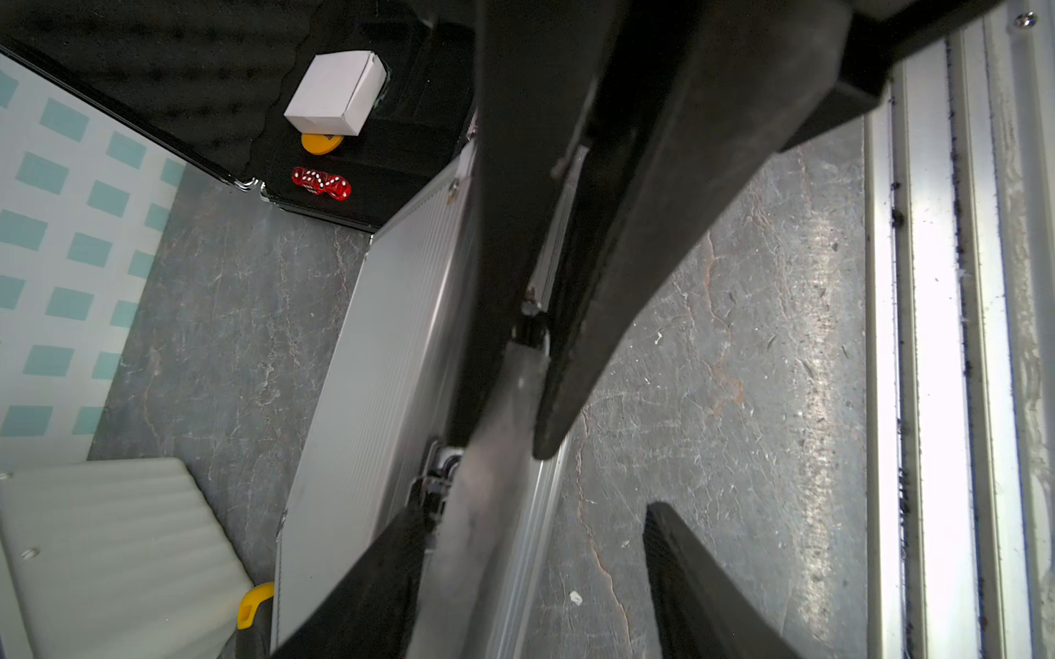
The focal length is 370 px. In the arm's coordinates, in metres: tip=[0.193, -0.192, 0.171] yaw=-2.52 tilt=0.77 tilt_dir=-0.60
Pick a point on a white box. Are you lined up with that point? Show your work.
White box: at (331, 104)
Going straight down, the gripper lands at: (611, 460)
Offset right in the picture ≈ -0.221 m
Offset up in the picture ≈ 0.280 m
Picture right, in the arm's axes = (cos(yaw), sin(yaw)) = (cos(-2.52), sin(-2.52)) = (-0.813, -0.582)
Picture up, in the arm's axes = (-sin(yaw), cos(yaw)) = (0.582, -0.813)
Move = offset right · picture right + offset up · picture up = -0.221 · (-0.813, -0.582) + 0.280 · (0.582, -0.813) = (0.343, -0.099) m
New position = tip + move = (0.193, -0.192) + (0.343, -0.099) = (0.536, -0.291) m
Length of the move = √(0.343² + (-0.099)²) = 0.357 m
Lined up (within 0.02 m)? 0.357 ≥ 0.02, so no
